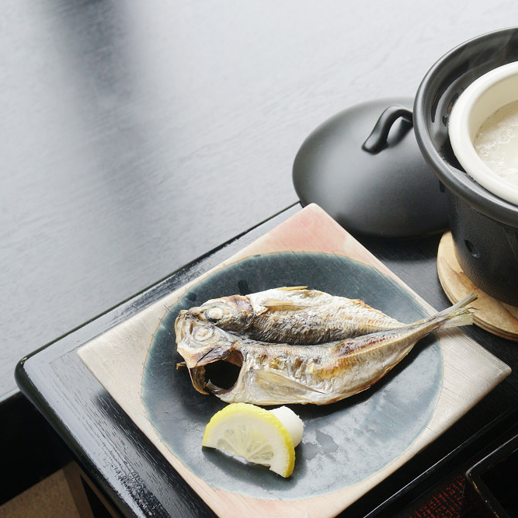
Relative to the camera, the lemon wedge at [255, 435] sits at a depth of 59.6 cm.
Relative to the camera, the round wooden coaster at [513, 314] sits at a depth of 67.8 cm.
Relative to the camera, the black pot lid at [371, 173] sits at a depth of 71.3 cm.
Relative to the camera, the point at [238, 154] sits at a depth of 88.4 cm.
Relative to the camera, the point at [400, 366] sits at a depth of 64.2 cm.
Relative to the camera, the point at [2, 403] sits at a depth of 71.6 cm.
